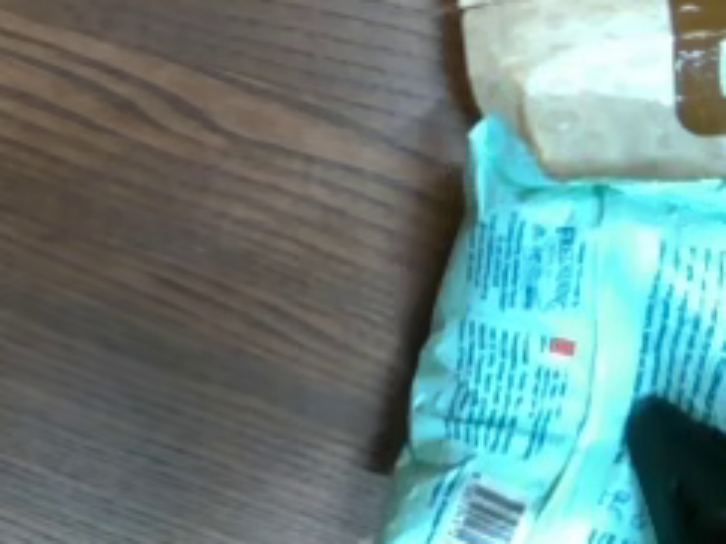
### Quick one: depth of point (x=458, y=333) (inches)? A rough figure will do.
9

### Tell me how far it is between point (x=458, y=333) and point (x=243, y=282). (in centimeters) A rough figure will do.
6

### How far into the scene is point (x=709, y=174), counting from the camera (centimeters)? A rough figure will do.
23

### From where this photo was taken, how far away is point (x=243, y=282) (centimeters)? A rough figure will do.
26

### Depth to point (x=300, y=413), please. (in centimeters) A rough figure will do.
27

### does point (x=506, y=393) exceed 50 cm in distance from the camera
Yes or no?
no

